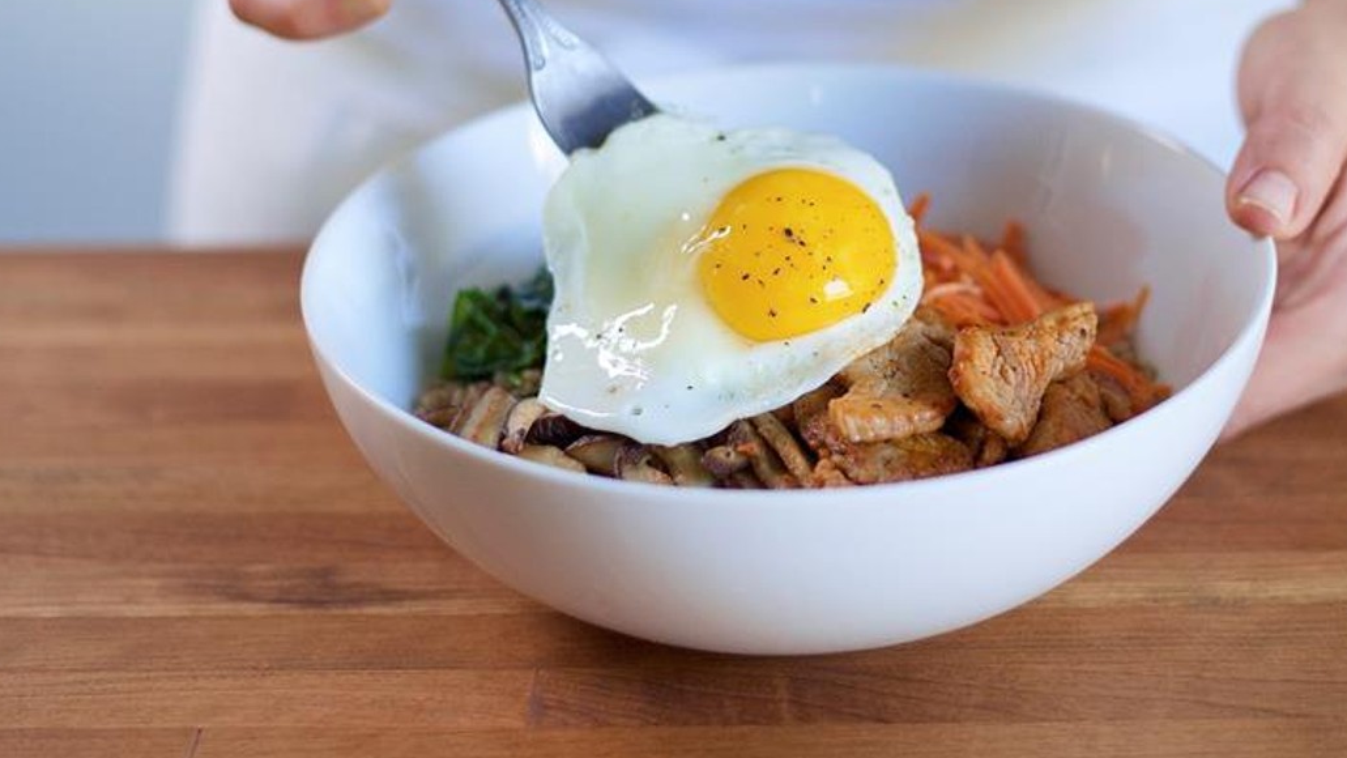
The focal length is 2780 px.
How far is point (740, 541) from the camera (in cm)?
56.2
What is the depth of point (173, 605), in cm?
65.1
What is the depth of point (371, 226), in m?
0.689
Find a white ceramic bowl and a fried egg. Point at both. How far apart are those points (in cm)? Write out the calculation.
White ceramic bowl: pixel (801, 537), depth: about 56.1 cm
Fried egg: pixel (717, 272), depth: about 65.1 cm
Gap in the image plane: about 5.4 cm
Depth gap = 65.1 - 56.1 = 9.0 cm
Straight-line distance = sqrt(gap in the image plane^2 + depth gap^2) = sqrt(5.4^2 + 9.0^2) = 10.5 cm
